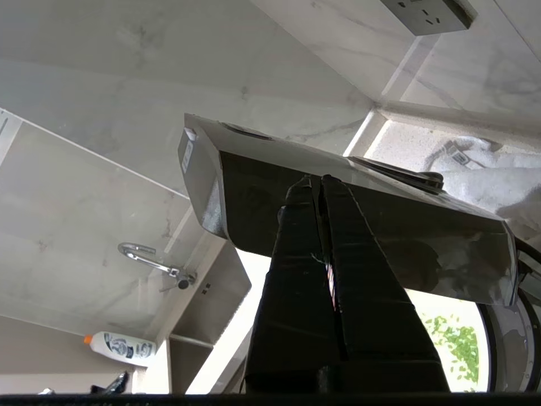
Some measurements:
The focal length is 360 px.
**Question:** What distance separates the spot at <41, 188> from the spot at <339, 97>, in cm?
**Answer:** 101.0 centimeters

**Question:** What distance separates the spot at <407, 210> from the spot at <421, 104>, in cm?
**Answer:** 55.7 centimeters

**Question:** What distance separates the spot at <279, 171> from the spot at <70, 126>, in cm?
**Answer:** 68.4 centimeters

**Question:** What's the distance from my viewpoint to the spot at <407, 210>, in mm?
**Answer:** 202 millimeters

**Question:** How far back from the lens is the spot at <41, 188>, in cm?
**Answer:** 122.7 centimeters

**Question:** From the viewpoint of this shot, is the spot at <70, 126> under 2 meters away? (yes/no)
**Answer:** yes

